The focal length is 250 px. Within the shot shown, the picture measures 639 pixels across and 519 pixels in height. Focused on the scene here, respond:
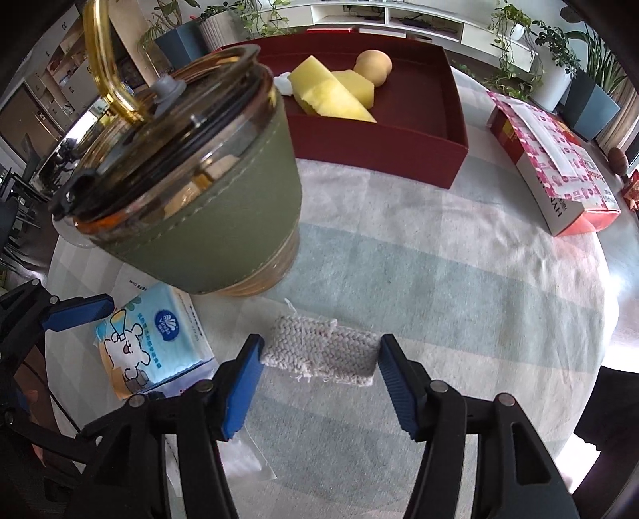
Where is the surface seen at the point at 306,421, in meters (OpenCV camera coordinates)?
(-0.008, 0.077, 0.115)

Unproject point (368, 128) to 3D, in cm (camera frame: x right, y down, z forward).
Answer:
(2.9, -9.0, 12.7)

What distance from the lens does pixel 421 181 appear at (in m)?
0.154

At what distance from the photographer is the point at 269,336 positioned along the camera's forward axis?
0.374 ft

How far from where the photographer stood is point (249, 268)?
0.093 metres

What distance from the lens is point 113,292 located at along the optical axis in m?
0.149

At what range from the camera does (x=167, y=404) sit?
0.068 m

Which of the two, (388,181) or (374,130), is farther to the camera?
(388,181)

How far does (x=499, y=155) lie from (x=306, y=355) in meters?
0.231

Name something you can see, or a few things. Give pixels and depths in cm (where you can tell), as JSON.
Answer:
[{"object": "grey knitted cloth roll", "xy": [323, 355], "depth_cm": 11.1}, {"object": "red tray", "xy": [399, 147], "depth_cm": 13.3}, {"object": "green-sleeved glass cup", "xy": [208, 199]}]

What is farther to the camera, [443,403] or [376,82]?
[376,82]

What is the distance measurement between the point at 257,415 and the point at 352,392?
2.12 inches

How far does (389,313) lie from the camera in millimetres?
129

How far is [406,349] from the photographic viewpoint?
12.2cm

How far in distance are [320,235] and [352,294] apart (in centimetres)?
4.2

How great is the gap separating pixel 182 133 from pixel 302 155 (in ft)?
0.465

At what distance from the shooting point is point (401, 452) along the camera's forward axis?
103 mm

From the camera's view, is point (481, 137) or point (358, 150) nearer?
point (358, 150)
